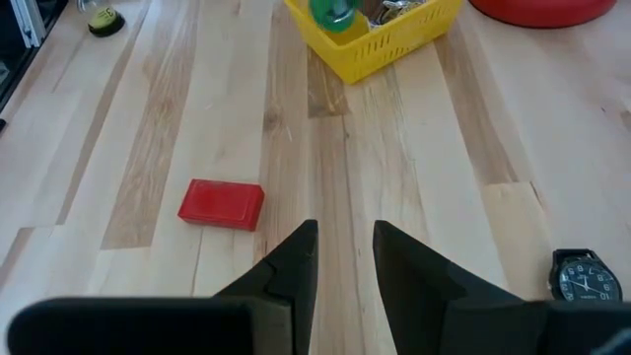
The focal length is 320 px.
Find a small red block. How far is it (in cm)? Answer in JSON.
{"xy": [222, 203], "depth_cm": 25.3}
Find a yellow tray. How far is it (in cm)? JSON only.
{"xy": [356, 55], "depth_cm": 27.3}
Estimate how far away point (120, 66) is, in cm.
38.4
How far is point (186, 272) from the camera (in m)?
0.245
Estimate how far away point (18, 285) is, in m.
0.260
